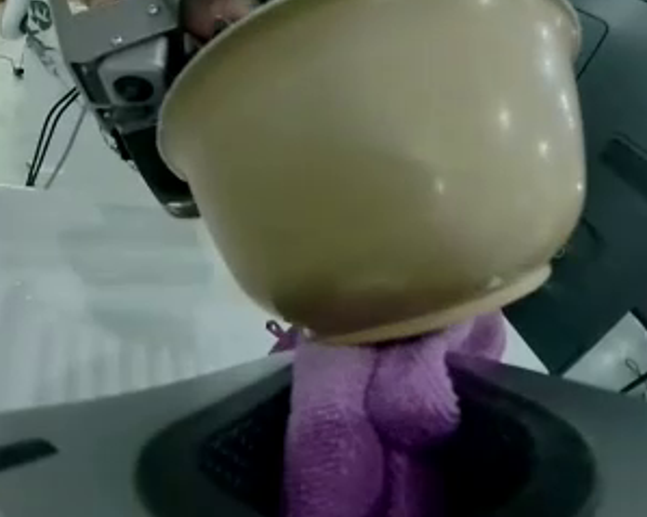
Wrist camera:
Q: What's the z-distance of the surface at column 148, row 355 from the camera in meters?
A: It's 0.198 metres away.
Q: Is the surface at column 312, row 169 nearer to the point the photo was taken from than the surface at column 87, row 40?
A: Yes
Q: what is distance of the surface at column 410, row 206 to the camera
In meters, please.
A: It's about 0.070 metres away.
Q: Tell me how far into the scene the surface at column 165, row 74 sits, measured from the camera. In meters, please.
A: Roughly 0.116 metres.
Q: Report the point-to-point distance between the surface at column 135, row 55 and the surface at column 148, row 355. In meters, please.
A: It comes to 0.168 metres.
Q: Depth to the surface at column 135, row 55, please. In meters, please.
A: Its depth is about 0.108 metres.
